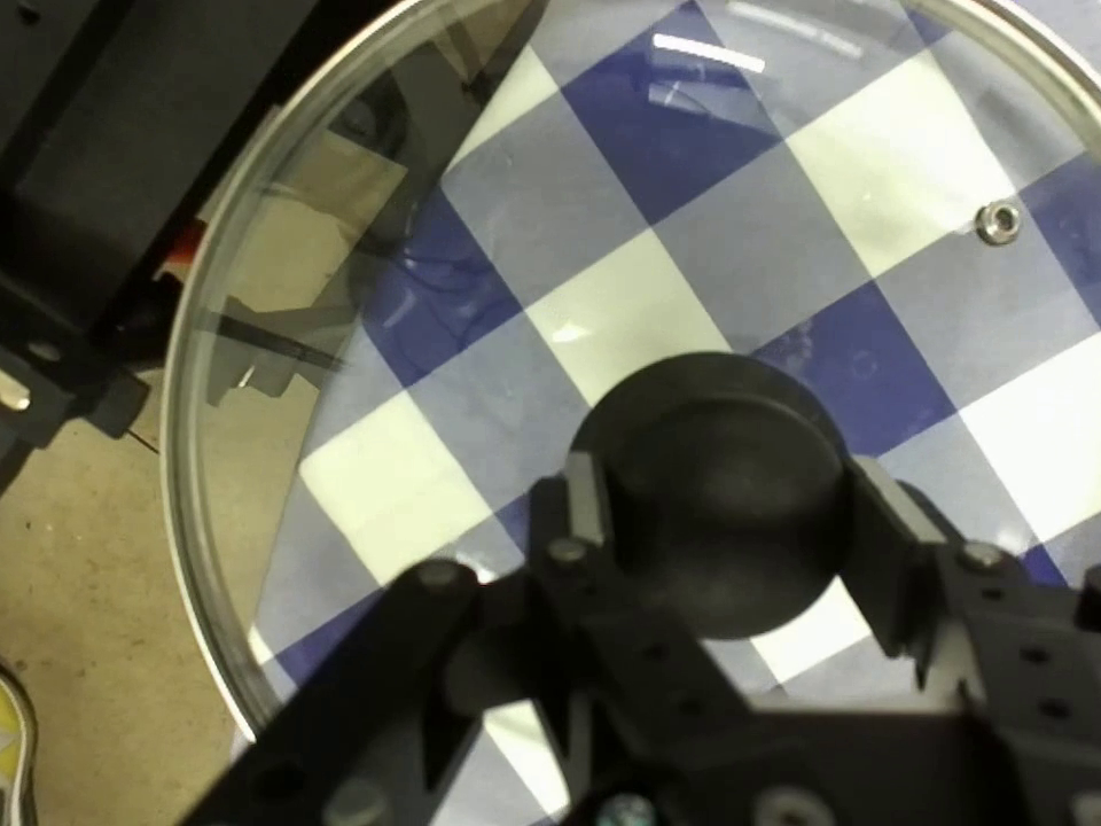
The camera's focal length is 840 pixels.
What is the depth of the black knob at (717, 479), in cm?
16.2
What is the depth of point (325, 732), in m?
0.09
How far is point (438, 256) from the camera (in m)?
0.23
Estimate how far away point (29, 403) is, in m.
0.20
